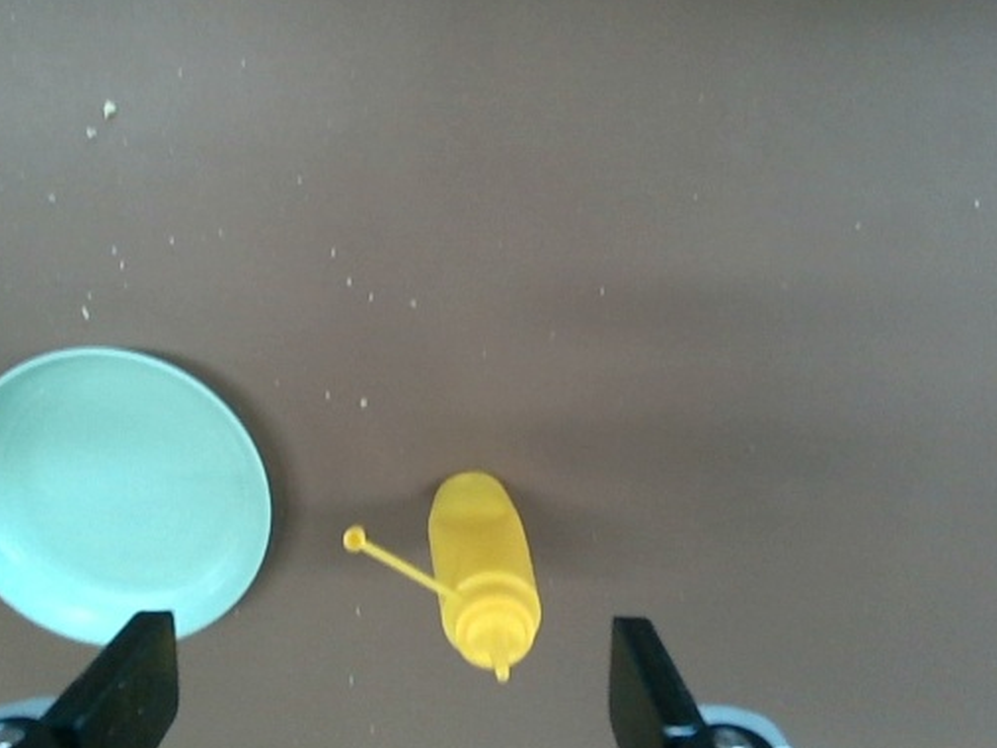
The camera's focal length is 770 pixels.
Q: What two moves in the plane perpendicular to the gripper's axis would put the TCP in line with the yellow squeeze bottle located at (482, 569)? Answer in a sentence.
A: To line the gripper up with the yellow squeeze bottle located at (482, 569) in its own frame, it should move 2.8 cm right and 6.6 cm down.
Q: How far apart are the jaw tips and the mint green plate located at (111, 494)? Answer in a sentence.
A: The straight-line distance between the gripper tips and the mint green plate located at (111, 494) is 39.2 cm.
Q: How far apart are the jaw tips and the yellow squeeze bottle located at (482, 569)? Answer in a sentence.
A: The straight-line distance between the gripper tips and the yellow squeeze bottle located at (482, 569) is 20.9 cm.
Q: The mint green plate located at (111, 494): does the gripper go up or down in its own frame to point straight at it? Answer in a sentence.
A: In the tool frame, pointing straight at the mint green plate located at (111, 494) requires the gripper to move down.
